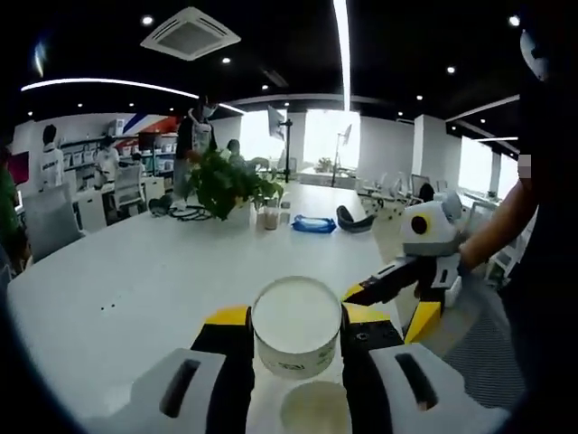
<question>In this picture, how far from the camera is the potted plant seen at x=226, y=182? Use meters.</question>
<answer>The distance from the camera to the potted plant seen at x=226, y=182 is 0.620m.</answer>
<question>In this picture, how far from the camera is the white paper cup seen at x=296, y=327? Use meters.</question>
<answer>The distance from the camera to the white paper cup seen at x=296, y=327 is 0.091m.</answer>
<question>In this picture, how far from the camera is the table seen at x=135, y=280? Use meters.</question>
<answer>The distance from the camera to the table seen at x=135, y=280 is 0.354m.</answer>
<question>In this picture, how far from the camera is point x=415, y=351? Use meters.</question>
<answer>The distance from the camera to point x=415, y=351 is 0.048m.</answer>
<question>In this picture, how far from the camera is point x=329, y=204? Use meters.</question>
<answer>The distance from the camera to point x=329, y=204 is 1.220m.</answer>
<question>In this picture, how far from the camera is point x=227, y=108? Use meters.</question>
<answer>The distance from the camera to point x=227, y=108 is 5.404m.</answer>
